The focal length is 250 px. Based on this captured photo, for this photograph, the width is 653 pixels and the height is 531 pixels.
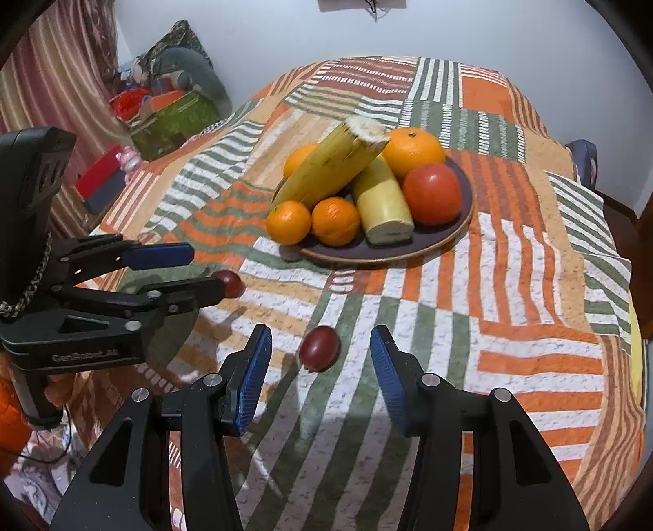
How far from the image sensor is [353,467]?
96mm

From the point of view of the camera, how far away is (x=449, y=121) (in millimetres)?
317

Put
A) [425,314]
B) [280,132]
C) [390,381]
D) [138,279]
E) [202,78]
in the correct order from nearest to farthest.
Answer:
[390,381]
[425,314]
[138,279]
[280,132]
[202,78]

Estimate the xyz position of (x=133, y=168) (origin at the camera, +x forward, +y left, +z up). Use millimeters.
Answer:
(711, 710, 390)

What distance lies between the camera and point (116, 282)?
21.1 cm

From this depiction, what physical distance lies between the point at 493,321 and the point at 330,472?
0.436 ft

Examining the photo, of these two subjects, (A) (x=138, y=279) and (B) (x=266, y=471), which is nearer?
(B) (x=266, y=471)

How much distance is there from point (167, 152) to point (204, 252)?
1427 millimetres

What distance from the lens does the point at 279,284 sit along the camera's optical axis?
0.608 ft

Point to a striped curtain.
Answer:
(53, 82)

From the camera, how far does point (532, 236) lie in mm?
164

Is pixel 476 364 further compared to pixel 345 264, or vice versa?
pixel 345 264

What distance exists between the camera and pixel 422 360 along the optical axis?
0.414 ft

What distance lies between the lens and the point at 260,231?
22.3cm

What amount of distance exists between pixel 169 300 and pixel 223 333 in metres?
0.055

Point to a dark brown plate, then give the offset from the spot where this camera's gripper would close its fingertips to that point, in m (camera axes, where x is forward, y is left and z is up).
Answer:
(457, 229), offset (0.036, -0.101, 0.067)

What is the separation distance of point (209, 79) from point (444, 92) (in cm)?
140.8

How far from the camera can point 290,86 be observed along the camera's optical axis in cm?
38.9

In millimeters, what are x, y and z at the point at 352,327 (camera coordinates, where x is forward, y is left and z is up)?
(151, -20, -35)
